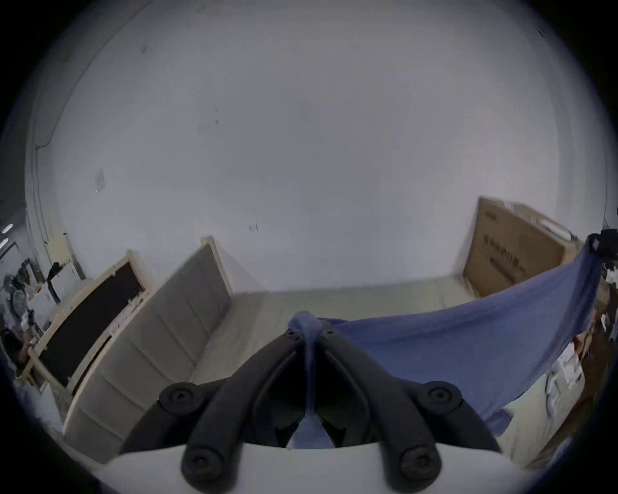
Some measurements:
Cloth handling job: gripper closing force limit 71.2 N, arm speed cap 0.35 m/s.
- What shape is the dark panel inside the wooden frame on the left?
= Roughly rectangular
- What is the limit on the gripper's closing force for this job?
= 71.2 N
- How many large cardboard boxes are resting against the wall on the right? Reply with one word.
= One
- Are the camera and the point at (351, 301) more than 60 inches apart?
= No.
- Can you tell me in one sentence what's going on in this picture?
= A dark gripper is holding a piece of blue fabric stretched out over a pale bed-like surface in front of a plain wall, with another gripper at the far right.
